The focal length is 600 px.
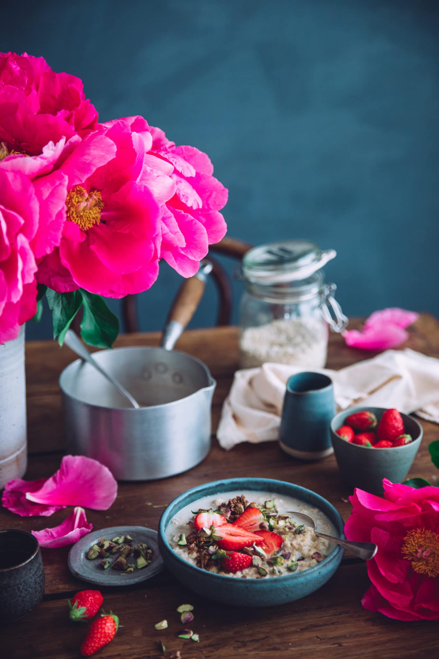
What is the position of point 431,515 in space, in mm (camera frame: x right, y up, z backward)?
(211, -186, -593)

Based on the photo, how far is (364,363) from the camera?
43.6 inches

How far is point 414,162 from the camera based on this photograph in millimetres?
2521

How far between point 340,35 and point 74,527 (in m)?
2.18

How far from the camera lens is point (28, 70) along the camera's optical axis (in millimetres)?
578

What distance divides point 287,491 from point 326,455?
0.62 ft

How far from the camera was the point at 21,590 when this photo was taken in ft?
1.88

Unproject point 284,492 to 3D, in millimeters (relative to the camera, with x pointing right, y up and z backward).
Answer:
(79, -198, -723)

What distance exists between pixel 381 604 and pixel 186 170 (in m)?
0.48

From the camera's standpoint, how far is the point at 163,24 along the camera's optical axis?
84.7 inches

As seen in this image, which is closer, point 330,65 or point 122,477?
point 122,477

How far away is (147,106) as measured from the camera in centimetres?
224

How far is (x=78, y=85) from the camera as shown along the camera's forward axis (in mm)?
585

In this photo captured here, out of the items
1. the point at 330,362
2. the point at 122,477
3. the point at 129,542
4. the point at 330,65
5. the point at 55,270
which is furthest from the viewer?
the point at 330,65

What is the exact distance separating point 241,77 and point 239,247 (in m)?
0.98

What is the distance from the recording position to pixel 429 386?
1066 mm

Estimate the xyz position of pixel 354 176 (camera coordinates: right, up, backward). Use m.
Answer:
(0.56, 0.64, -2.49)

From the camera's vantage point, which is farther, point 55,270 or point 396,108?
point 396,108

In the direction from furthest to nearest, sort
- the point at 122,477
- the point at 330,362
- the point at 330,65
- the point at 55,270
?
the point at 330,65 > the point at 330,362 > the point at 122,477 > the point at 55,270

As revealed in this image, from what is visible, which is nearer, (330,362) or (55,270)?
(55,270)

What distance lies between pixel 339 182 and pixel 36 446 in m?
1.92

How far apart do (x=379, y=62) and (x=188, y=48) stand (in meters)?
0.76

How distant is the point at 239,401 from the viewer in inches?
41.0
